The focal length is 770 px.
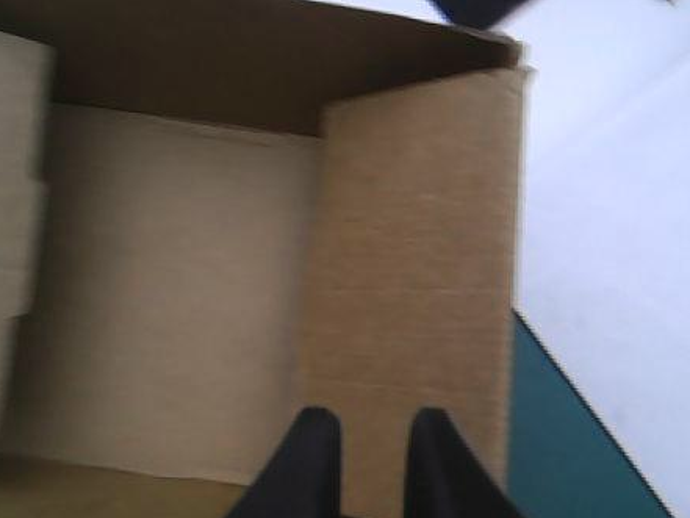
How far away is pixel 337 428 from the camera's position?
111mm

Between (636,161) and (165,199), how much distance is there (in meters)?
0.267

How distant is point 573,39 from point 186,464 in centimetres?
32.1

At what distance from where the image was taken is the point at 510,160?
257 millimetres

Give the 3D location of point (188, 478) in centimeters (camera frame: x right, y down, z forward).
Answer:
(-7.4, 10.4, 37.1)

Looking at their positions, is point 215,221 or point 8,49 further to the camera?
point 215,221

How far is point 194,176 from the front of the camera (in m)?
0.400

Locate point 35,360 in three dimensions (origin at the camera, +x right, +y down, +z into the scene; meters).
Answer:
(-0.150, 0.049, 0.382)

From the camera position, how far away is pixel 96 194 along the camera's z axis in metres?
0.397

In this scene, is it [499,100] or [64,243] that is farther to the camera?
[64,243]

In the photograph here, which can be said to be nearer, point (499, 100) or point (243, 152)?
point (499, 100)

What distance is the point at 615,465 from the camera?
38.1cm

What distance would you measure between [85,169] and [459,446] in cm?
33.8

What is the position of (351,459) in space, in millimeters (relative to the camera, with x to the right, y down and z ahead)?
(2, 74, 286)

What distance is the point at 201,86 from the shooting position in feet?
1.143

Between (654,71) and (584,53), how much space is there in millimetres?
43

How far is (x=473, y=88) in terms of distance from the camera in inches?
10.65

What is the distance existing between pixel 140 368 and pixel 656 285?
28.6 cm

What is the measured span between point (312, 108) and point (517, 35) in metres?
0.167

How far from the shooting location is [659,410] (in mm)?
427

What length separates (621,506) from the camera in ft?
1.236
